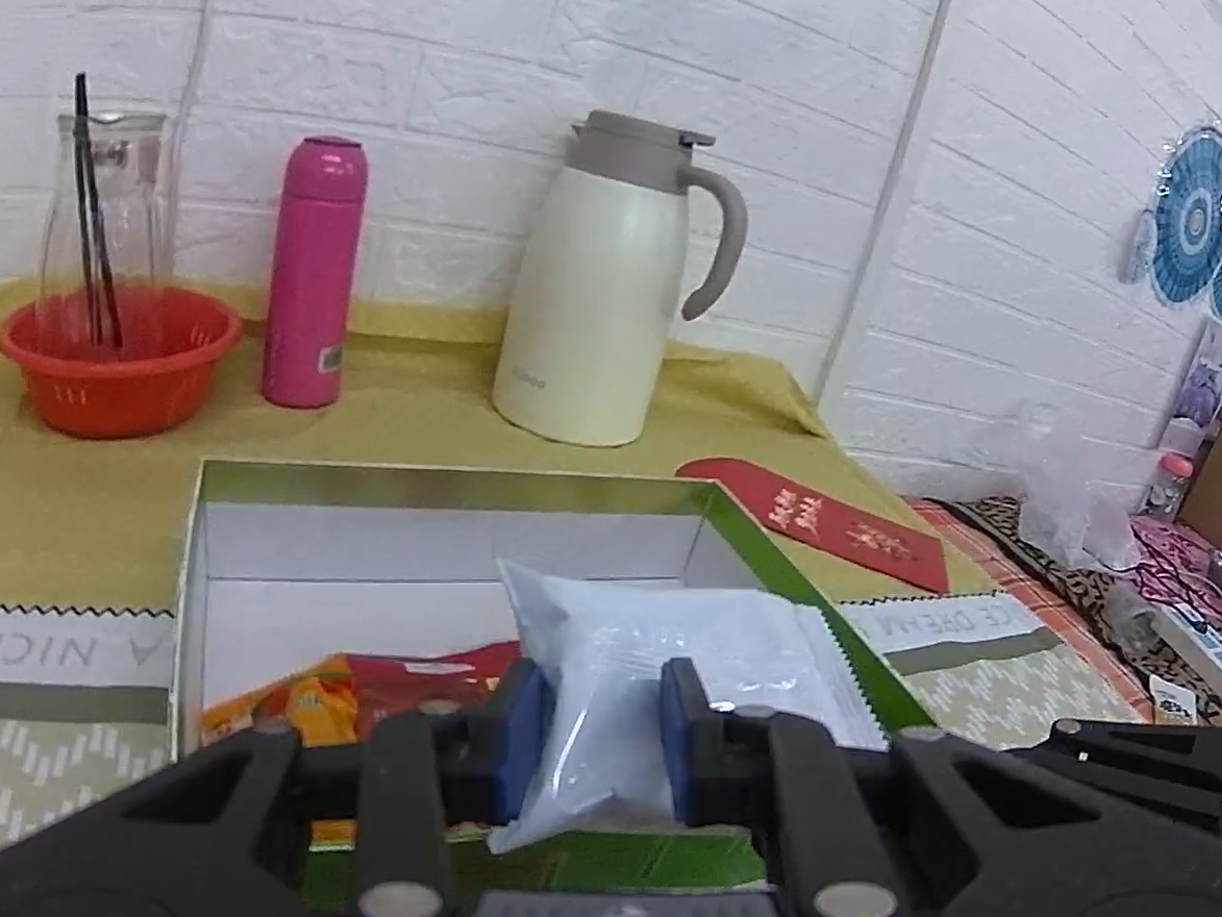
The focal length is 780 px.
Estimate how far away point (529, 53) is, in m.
0.561
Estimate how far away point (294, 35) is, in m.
0.481
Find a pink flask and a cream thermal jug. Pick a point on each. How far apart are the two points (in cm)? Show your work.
Pink flask: at (321, 212), depth ≈ 48.7 cm
Cream thermal jug: at (593, 305), depth ≈ 57.4 cm
Offset across the image ≈ 19.5 cm
Depth offset = 57.4 − 48.7 = 8.7 cm
Total distance = √(offset across the image² + depth offset²) = √(19.5² + 8.7²) = 21.4 cm
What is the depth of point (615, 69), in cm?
59.2
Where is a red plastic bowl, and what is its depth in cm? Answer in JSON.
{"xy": [95, 400], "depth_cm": 39.8}
